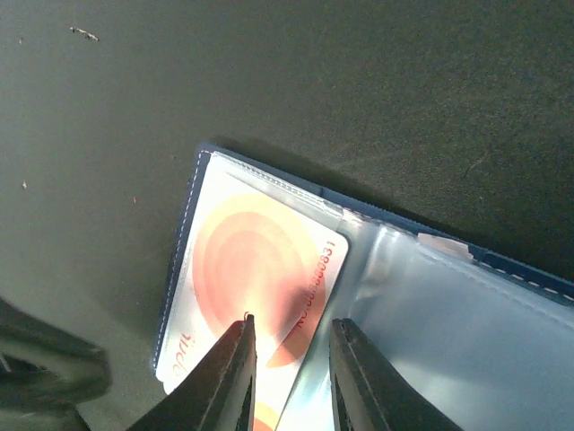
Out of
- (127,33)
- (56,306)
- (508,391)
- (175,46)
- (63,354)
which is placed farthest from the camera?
(56,306)

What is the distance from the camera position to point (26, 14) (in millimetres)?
266

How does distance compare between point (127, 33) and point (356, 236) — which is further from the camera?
point (127, 33)

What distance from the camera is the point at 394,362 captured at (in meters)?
0.086

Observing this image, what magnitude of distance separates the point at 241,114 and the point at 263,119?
11 millimetres

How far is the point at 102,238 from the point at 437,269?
0.172 metres

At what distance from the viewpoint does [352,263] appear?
0.302 feet

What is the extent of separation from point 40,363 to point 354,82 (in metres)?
0.120

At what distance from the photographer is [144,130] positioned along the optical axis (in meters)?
0.165

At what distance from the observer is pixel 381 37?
96 mm

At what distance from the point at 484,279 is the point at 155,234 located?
13.1 cm

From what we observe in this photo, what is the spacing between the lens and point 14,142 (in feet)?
0.920

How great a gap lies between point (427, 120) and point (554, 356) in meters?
0.058

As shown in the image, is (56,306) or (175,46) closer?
(175,46)

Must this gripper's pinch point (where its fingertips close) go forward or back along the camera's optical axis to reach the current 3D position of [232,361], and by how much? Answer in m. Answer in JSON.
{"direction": "back", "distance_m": 0.026}

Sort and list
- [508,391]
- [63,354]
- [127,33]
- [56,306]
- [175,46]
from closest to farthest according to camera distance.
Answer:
[508,391]
[63,354]
[175,46]
[127,33]
[56,306]

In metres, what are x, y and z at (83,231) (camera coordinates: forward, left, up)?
(0.203, 0.116, -0.008)

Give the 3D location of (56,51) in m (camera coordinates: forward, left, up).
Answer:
(0.231, 0.151, 0.110)

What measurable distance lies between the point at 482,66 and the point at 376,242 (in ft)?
0.157

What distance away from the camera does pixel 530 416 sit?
0.071 meters

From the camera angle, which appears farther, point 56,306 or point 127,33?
point 56,306

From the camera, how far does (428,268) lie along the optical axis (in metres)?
0.082

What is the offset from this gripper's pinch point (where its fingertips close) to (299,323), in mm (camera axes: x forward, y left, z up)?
(4, -2, 3)

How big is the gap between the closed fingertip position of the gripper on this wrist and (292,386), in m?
0.016

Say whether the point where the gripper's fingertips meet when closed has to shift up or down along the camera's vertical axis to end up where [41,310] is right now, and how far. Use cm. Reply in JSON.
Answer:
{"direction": "down", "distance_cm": 3.2}

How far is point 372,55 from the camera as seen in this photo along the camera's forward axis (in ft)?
0.319

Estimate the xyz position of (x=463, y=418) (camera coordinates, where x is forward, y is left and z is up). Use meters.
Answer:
(0.078, -0.040, -0.045)
